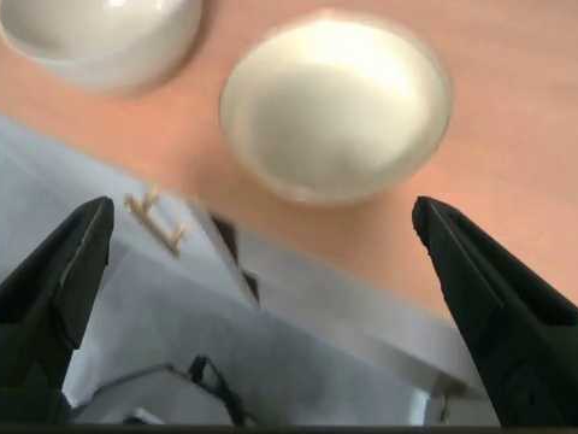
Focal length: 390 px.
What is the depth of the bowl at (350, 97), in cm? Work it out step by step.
Physical span ≈ 14.4 cm
Opposite edges: (250, 170), (424, 43)
Span in pixels = √((424 - 250)² + (170 - 43)²) = 215 px
Depth = focal length · physical span / span in pixels = 390 · 14.4 / 215 = 26.1 cm
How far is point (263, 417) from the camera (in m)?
0.877
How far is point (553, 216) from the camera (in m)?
0.228
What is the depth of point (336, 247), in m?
0.235
